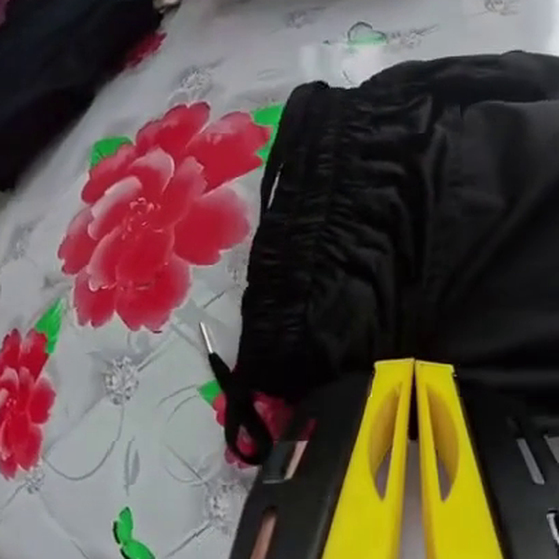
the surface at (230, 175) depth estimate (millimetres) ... 301
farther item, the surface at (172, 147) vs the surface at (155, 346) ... surface at (172, 147)
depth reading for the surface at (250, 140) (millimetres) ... 309
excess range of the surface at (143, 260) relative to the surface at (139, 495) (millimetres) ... 74
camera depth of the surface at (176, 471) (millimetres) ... 225
